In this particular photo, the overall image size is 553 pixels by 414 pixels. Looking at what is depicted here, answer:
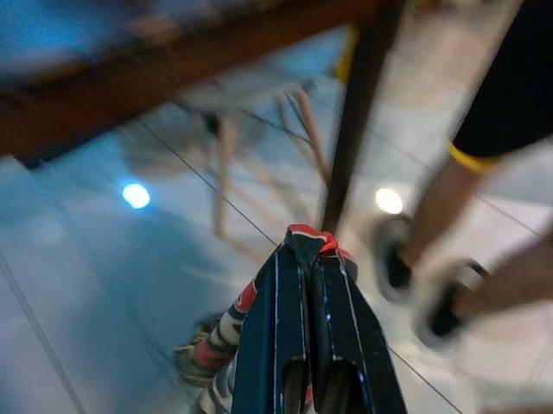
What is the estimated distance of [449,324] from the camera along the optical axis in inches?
31.56

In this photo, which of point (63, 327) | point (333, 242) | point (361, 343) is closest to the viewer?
point (361, 343)

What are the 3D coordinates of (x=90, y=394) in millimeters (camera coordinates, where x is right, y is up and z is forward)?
(-421, -421, 782)

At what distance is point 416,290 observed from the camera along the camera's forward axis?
885mm

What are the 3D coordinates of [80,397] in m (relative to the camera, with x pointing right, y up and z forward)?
(-0.440, -0.425, 0.779)

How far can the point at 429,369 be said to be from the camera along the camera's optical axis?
788 millimetres

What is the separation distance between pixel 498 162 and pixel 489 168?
1.9 centimetres

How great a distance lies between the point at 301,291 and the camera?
82mm

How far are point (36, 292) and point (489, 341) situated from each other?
1.102 metres

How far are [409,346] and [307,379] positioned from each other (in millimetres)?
850

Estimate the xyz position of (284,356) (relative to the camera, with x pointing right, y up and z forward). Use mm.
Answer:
(1, -29, 67)

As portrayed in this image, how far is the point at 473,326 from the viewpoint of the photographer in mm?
843

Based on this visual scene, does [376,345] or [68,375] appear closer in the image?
[376,345]

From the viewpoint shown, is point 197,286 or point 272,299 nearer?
point 272,299

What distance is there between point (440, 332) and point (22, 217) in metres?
1.116

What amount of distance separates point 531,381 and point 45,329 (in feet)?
3.671

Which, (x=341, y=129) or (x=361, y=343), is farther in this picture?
(x=341, y=129)

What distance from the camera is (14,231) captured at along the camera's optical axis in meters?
0.944

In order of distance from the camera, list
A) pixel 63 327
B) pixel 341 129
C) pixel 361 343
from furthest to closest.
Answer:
1. pixel 63 327
2. pixel 341 129
3. pixel 361 343

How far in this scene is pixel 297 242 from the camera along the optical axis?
0.100 metres

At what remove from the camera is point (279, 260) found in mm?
94

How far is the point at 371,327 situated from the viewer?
0.075 meters
